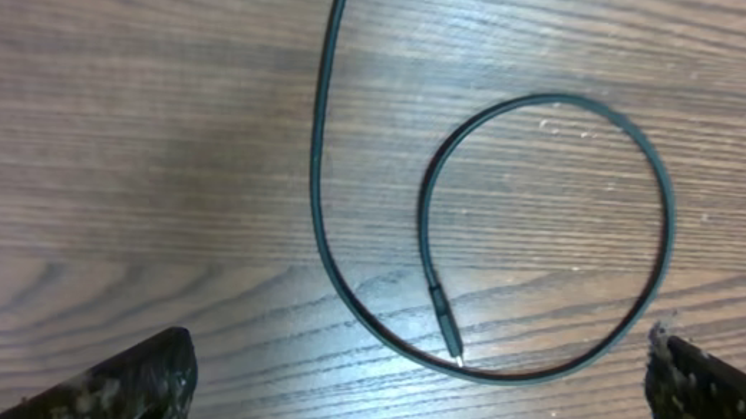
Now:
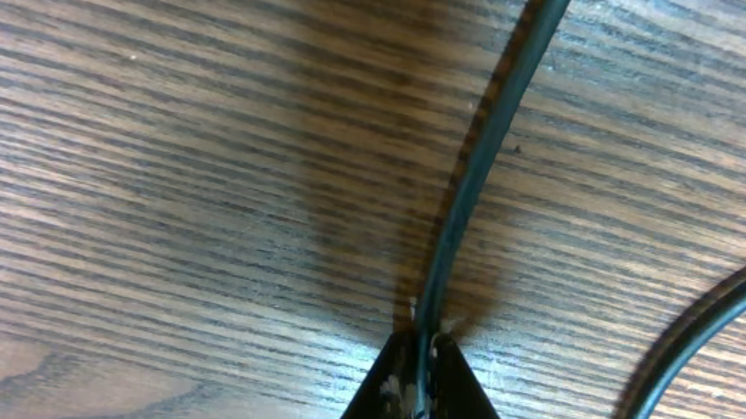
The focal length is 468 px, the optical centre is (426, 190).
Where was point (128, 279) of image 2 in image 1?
[166, 213]
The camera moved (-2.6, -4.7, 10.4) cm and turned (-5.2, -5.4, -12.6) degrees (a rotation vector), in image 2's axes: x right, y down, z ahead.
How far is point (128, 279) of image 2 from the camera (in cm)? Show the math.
In image 1: (166, 213)
Lens distortion: small
Without the rotation = (166, 213) rotated by (5.2, 5.4, 12.6) degrees = (225, 120)
Shift in y = 120 - 279 = -159 px
Pixels from centre = 120 - 190 = -70 px
Depth = (focal length * move down - pixels from centre * move ahead) / shift = (468 * (-4.7) - (-70) * 10.4) / (-159) = (-2199.6 - (-728)) / (-159) = -1471.6 / (-159) = 9.3 cm
